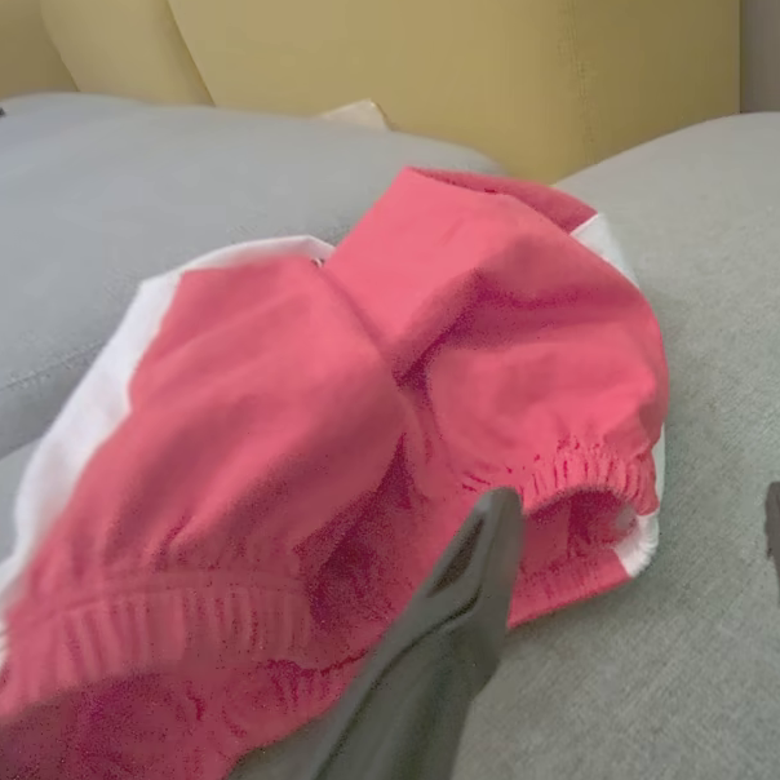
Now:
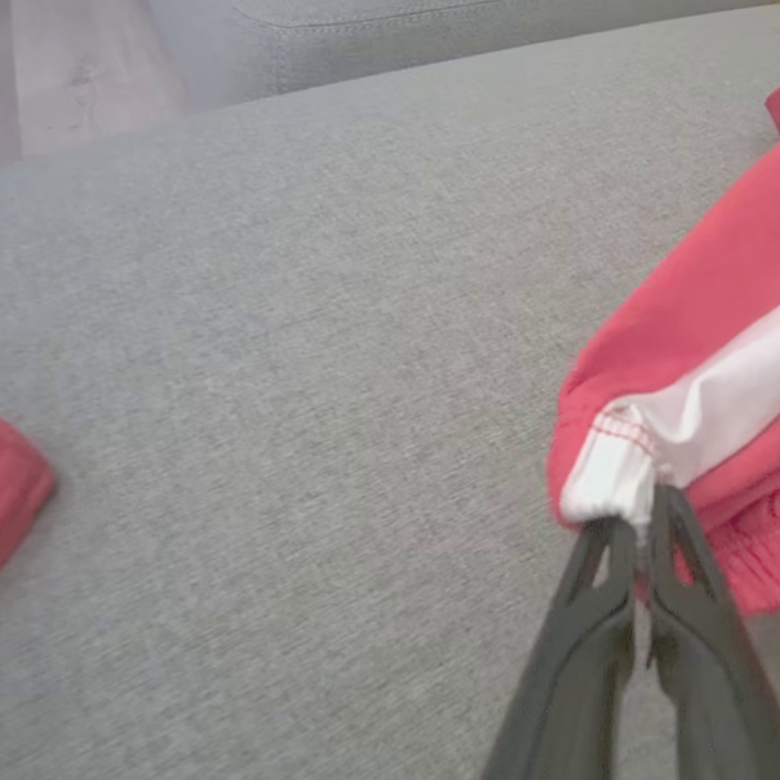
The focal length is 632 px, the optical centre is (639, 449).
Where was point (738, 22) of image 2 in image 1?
hidden
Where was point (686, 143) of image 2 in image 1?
hidden
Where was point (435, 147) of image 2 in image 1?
out of view
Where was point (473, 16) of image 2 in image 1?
hidden
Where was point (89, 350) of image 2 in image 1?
out of view
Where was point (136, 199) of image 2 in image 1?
out of view
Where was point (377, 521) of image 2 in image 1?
out of view
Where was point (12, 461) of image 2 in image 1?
out of view
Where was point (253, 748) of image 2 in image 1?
out of view
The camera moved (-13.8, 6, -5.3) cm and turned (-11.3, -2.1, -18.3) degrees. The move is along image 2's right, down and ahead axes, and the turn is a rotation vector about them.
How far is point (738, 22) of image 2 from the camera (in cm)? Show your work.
Match in image 1: hidden, so can't triangulate
Depth ≈ 40.6 cm
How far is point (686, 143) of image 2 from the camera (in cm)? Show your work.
Match in image 1: hidden, so can't triangulate
Depth ≈ 28.6 cm
